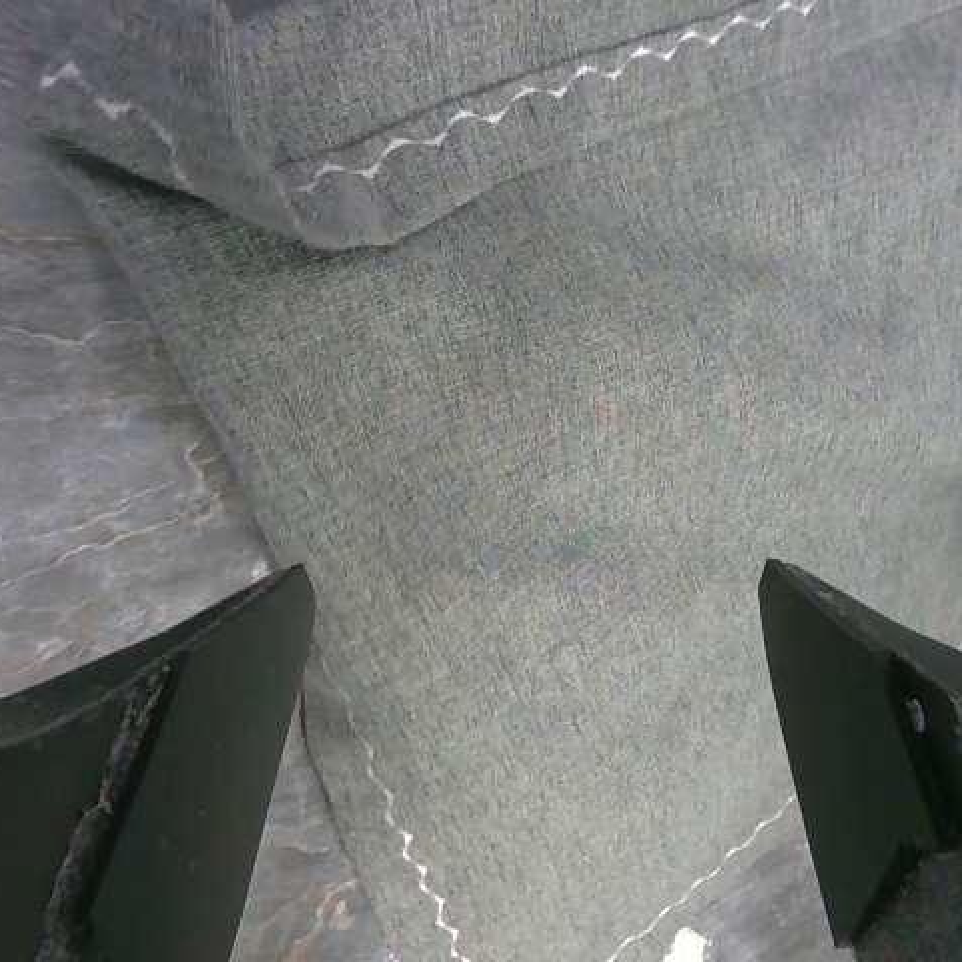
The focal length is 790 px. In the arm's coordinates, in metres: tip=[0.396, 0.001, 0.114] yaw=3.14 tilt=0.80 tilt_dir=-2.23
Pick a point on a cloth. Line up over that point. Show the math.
Cloth: at (568, 311)
Going straight down, the gripper lands at: (354, 469)
Error right in the image ~ 0.075 m
Error up in the image ~ 0.043 m
Image right, in the arm's axes = (cos(yaw), sin(yaw)) = (cos(3.14), sin(3.14)) = (-1.000, 0.002)
Image up, in the arm's axes = (-sin(yaw), cos(yaw)) = (-0.002, -1.000)
Move = error right * image right + error up * image up = 0.075 * (-1.000, 0.002) + 0.043 * (-0.002, -1.000) = (-0.075, -0.043) m
New position = tip + move = (0.396, 0.001) + (-0.075, -0.043) = (0.321, -0.042) m
Distance to move = sqrt((-0.075)**2 + (-0.043)**2) = 0.086 m
Lined up before moving (within 0.02 m)? 0.086 >= 0.02, so no
